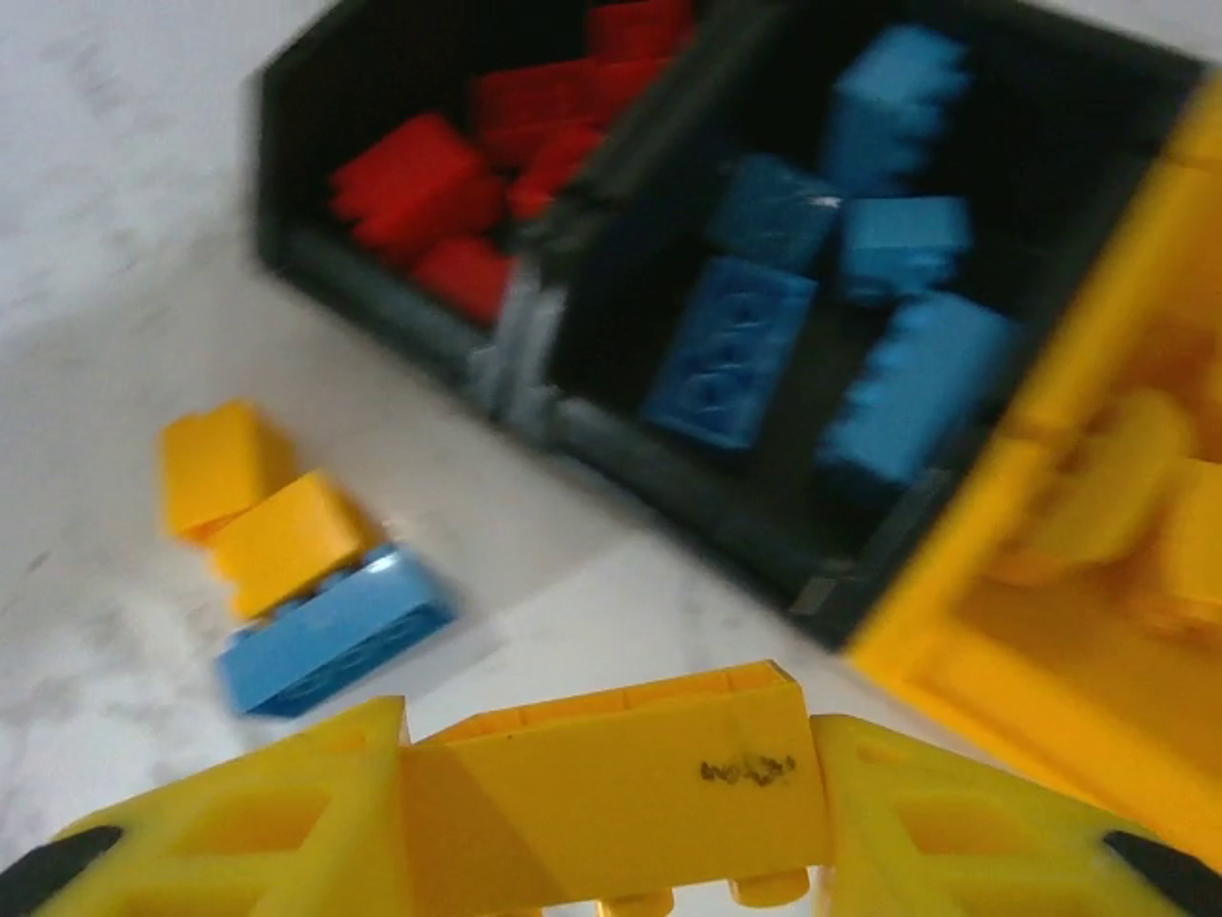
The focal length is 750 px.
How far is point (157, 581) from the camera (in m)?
0.262
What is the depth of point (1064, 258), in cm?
18.2
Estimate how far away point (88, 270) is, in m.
0.318
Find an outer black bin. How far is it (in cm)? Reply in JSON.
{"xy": [1066, 115], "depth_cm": 21.8}
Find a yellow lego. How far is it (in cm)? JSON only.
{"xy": [226, 459], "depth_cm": 24.1}
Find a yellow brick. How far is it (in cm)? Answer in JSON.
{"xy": [613, 797], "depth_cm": 8.4}
